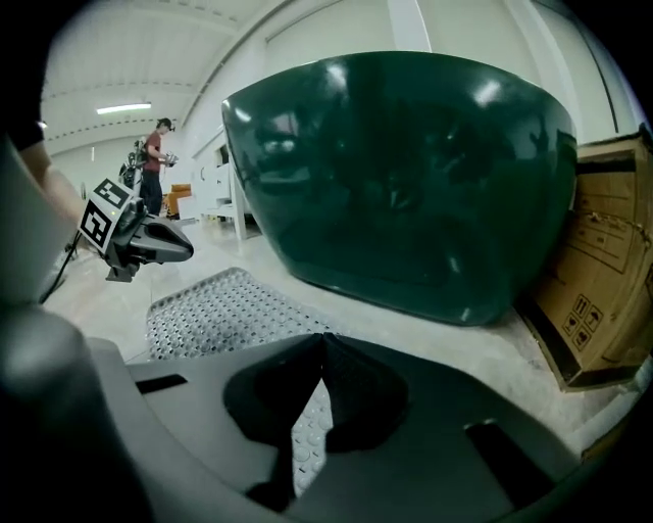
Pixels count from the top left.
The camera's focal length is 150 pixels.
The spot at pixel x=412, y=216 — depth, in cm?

About 24.9 cm from the camera.

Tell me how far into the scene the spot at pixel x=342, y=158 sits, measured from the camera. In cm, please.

25.8 cm.

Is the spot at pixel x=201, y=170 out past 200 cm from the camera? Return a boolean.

False

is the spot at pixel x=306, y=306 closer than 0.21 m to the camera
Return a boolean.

False

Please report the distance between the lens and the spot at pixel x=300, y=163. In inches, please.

11.8 in, roughly.

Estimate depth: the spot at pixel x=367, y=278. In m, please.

0.362 m.

